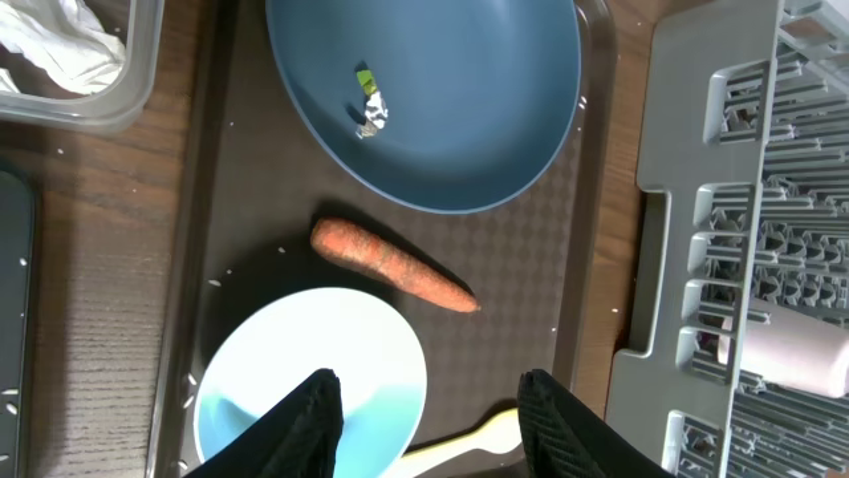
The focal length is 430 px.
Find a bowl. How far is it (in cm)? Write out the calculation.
Position in the image: (328, 327)
Edge pixels: (209, 367), (425, 393)
Size in pixels = √((425 - 209)² + (393 - 367)²) = 218 px
True size ≈ 11.6 cm
Depth = focal length · true size / size in pixels = 430 · 11.6 / 218 = 22.9 cm
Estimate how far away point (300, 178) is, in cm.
25.5
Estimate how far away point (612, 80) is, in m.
0.375
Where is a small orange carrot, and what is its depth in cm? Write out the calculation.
Position in the image: (346, 244)
Edge pixels: (389, 284), (404, 253)
Size in pixels = √((404 - 389)² + (284 - 253)²) = 34 px
True size ≈ 2.1 cm
Depth = focal length · true size / size in pixels = 430 · 2.1 / 34 = 26.6 cm
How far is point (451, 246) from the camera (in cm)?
30.9
